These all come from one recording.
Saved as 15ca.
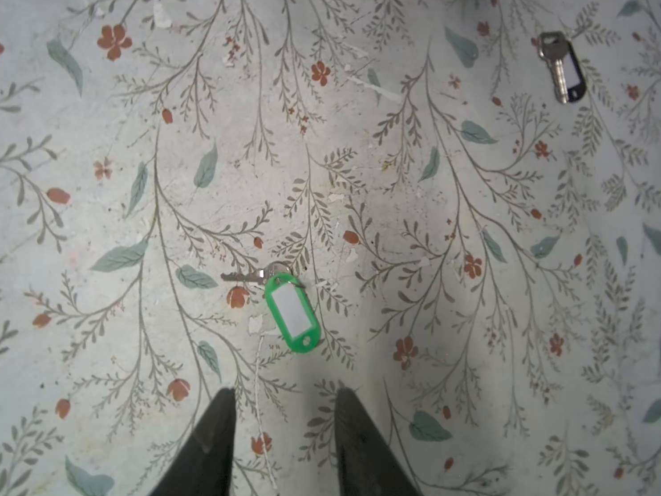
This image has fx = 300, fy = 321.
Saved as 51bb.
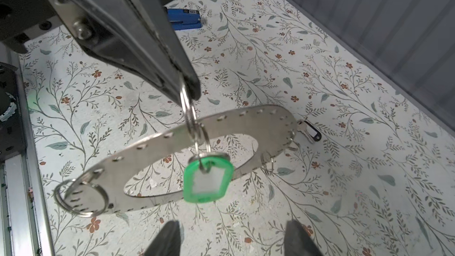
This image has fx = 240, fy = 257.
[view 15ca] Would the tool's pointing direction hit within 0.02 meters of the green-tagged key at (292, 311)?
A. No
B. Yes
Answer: A
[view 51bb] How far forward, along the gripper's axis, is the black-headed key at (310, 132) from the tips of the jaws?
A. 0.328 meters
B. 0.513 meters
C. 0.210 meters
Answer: A
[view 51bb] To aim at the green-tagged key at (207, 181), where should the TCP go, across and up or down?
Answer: Left: 0.011 meters, then up: 0.005 meters.
